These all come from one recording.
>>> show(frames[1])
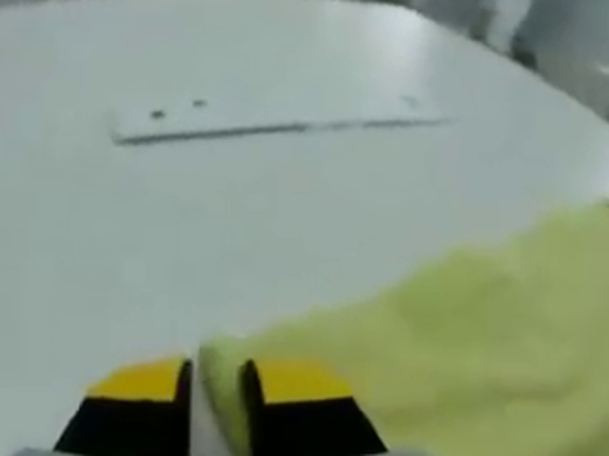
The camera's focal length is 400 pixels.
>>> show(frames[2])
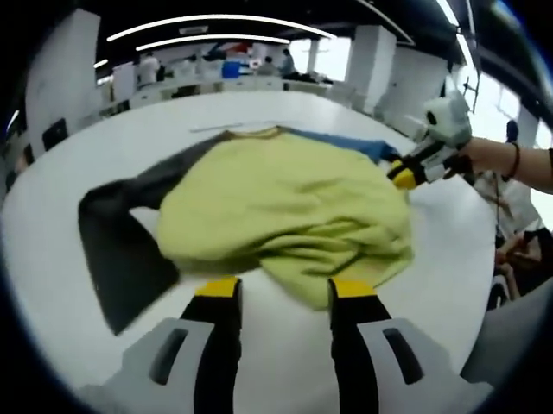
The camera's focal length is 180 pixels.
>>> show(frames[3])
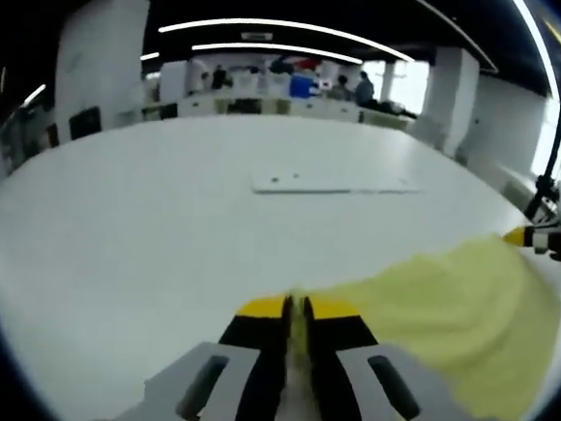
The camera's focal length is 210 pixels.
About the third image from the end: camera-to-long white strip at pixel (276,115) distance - 27.4 cm
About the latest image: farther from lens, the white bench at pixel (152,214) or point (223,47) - point (223,47)
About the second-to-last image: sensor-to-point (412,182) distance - 21.8 cm
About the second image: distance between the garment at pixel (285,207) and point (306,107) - 58.7 cm
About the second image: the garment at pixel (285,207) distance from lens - 19.0 cm
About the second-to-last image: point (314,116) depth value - 52.6 cm
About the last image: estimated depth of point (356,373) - 4.7 cm
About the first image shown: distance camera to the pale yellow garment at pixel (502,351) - 14.7 cm
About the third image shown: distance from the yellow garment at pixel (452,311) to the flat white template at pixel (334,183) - 22.2 cm
